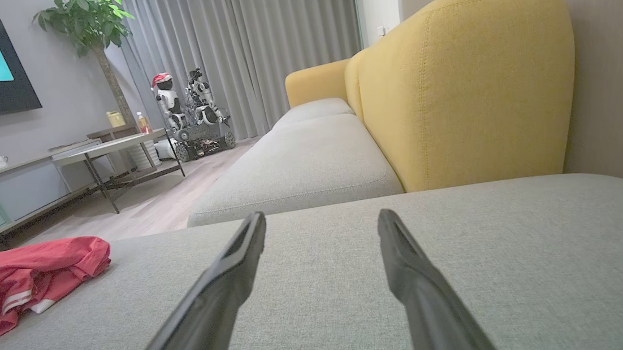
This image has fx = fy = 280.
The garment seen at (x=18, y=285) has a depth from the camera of 1.1 ft.
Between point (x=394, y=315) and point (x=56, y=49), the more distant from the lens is point (x=56, y=49).
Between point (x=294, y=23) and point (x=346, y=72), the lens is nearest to point (x=346, y=72).
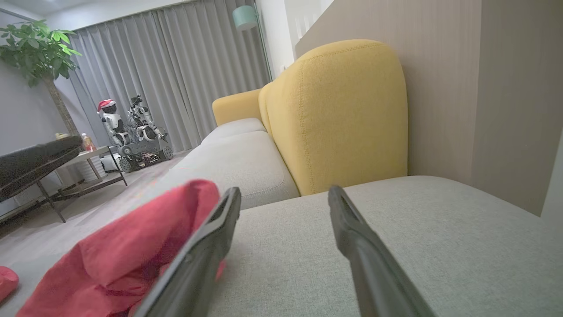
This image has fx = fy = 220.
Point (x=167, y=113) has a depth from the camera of 11.5 ft.
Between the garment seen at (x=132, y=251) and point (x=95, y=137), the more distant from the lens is point (x=95, y=137).
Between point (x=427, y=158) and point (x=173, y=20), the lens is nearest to point (x=427, y=158).
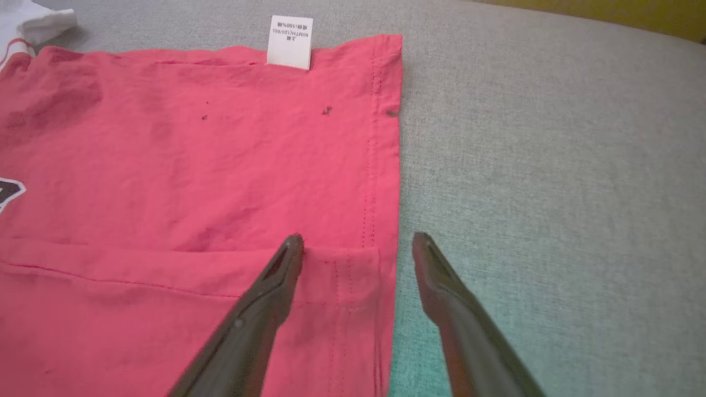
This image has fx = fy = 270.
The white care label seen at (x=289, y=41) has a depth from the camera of 0.5 ft.
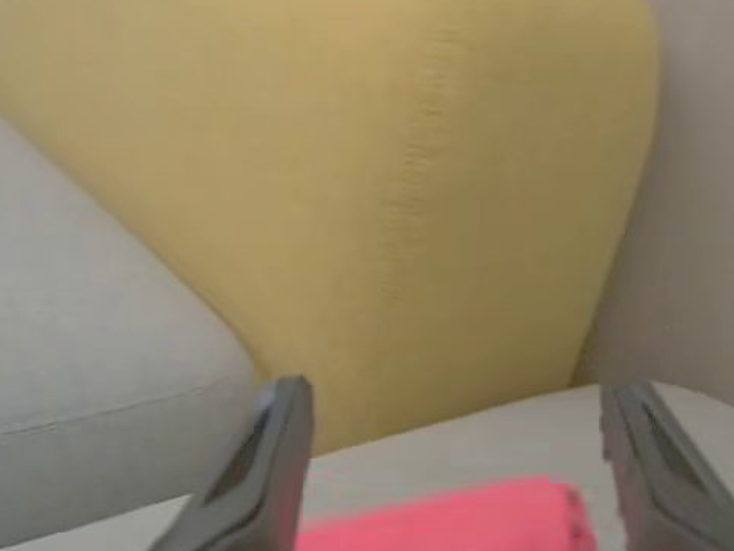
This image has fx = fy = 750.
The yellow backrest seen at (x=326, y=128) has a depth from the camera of 1.8 ft.
